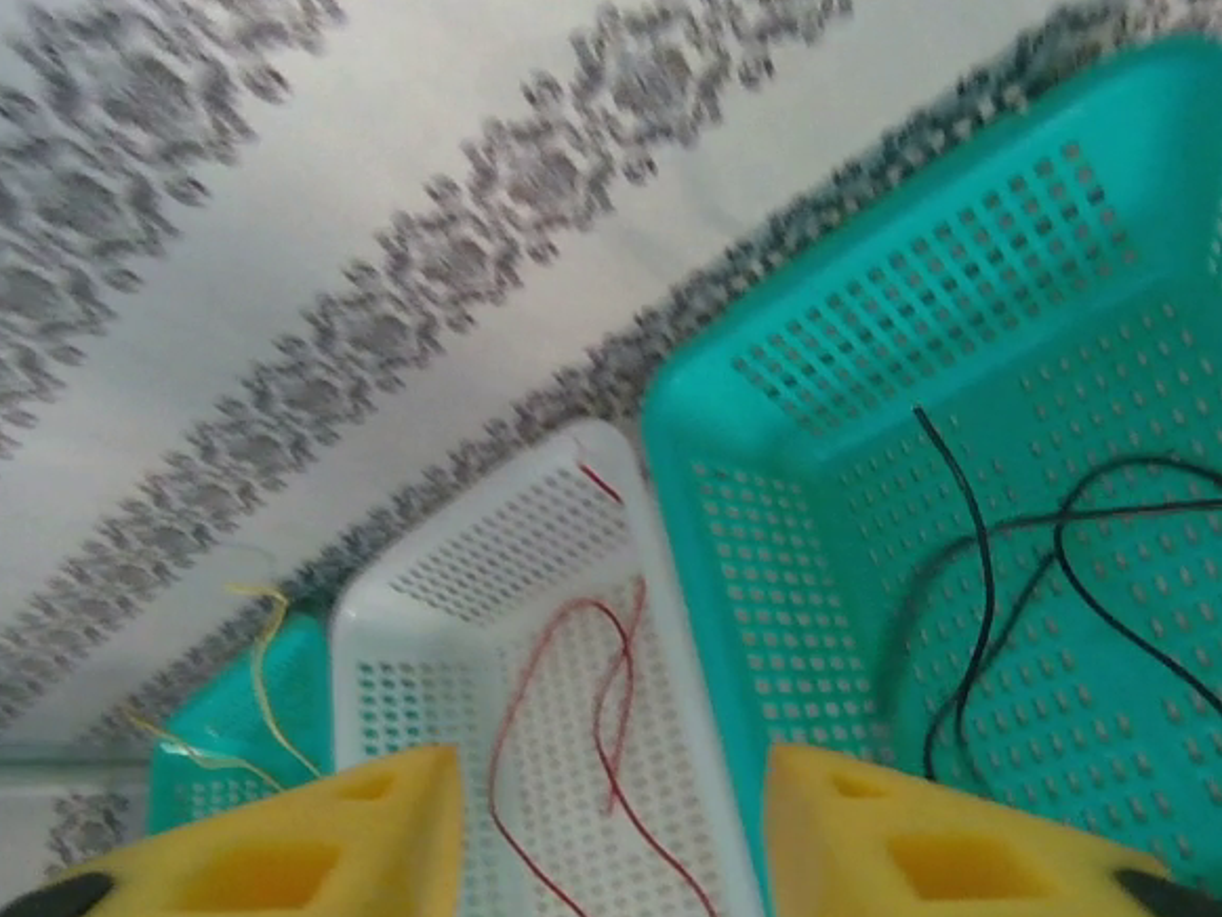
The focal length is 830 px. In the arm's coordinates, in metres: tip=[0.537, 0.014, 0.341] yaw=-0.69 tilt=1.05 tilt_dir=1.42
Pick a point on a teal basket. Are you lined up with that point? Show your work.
Teal basket: pixel (1063, 291)
Spot straight below the gripper: (1169, 801)
Offset right in the image: about 0.012 m (measured parallel to the ground, though from here the point appears left of the landing spot)
Offset up in the image: about 0.211 m
Image right, in the arm's axes = (cos(yaw), sin(yaw)) = (cos(-0.69), sin(-0.69)) = (0.771, -0.637)
Image up, in the arm's axes = (-sin(yaw), cos(yaw)) = (0.637, 0.771)
Move = offset right * image right + offset up * image up = 0.012 * (0.771, -0.637) + 0.211 * (0.637, 0.771) = (0.144, 0.155) m
Target = tip + move = (0.537, 0.014) + (0.144, 0.155) = (0.681, 0.169) m
Length of the move = sqrt(0.144^2 + 0.155^2) = 0.212 m
Lined up (within 0.02 m)? 0.212 >= 0.02, so no
